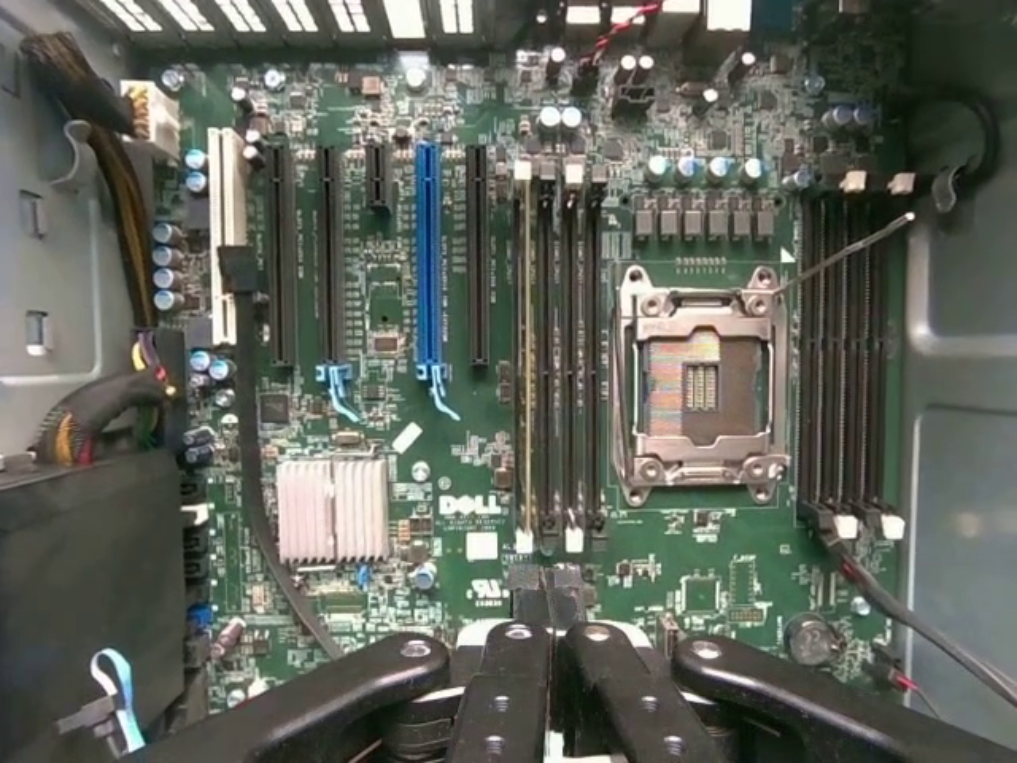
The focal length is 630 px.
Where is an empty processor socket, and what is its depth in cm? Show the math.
Pixel: (696, 383)
Edge pixels: (698, 289), (701, 486)
Span in the image = √((701 − 698)² + (486 − 289)²) = 197 px
Physical span ≈ 8.5 cm
Distance from the camera = focal length × physical span / span in the image = 630 × 8.5 / 197 = 27.2 cm
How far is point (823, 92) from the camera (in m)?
0.27
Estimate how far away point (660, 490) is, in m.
0.28
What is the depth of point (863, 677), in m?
0.28
